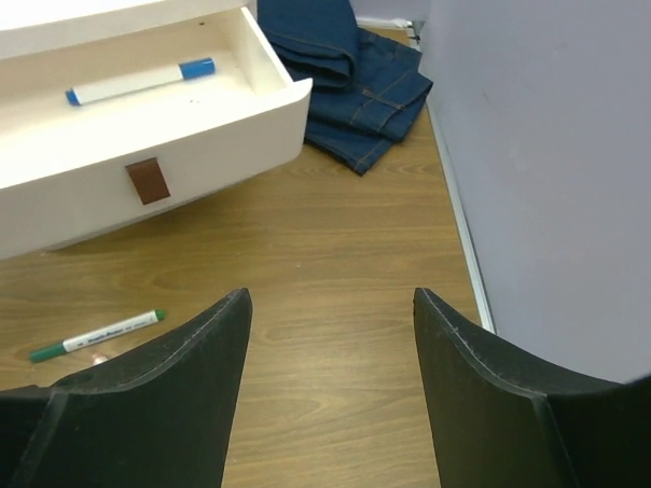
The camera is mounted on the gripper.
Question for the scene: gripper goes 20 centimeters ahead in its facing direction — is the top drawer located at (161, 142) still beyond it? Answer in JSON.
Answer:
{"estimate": false}
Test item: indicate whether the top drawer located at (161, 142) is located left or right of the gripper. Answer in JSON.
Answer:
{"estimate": "left"}
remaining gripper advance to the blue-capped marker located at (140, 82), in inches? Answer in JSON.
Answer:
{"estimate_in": 10.3}
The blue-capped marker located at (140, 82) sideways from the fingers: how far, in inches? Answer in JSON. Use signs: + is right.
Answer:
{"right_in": -6.8}
